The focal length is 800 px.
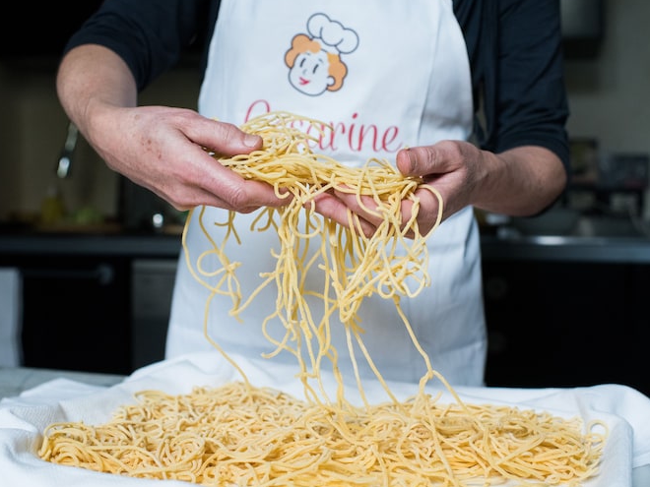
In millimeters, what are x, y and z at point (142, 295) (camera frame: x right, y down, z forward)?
(-477, 136, 2081)

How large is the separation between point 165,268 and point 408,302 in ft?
3.71

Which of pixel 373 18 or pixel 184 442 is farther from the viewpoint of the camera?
pixel 373 18

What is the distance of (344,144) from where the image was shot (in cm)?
103

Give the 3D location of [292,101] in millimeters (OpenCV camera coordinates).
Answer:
(-43, -185, 1044)

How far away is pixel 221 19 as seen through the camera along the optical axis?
1088 mm

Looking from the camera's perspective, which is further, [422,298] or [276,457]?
[422,298]

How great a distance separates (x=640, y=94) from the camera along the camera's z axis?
2.55 m

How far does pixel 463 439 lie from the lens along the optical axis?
68 cm

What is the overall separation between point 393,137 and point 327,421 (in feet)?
1.48

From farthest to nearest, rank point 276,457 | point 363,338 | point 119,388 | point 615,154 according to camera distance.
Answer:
point 615,154, point 363,338, point 119,388, point 276,457

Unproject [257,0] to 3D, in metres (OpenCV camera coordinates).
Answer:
(-0.09, -0.33, 1.07)

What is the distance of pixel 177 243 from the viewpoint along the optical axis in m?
2.04

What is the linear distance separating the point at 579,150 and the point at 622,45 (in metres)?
0.37

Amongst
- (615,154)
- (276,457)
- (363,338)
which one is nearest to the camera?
(276,457)

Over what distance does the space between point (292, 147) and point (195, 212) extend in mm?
305

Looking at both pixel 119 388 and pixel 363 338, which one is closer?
pixel 119 388

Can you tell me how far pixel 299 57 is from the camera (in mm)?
1046

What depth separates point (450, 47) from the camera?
42.0 inches

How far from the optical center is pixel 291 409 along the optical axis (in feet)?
2.61

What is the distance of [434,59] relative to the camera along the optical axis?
105cm

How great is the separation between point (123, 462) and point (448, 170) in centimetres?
40

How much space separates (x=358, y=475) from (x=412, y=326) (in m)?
0.45
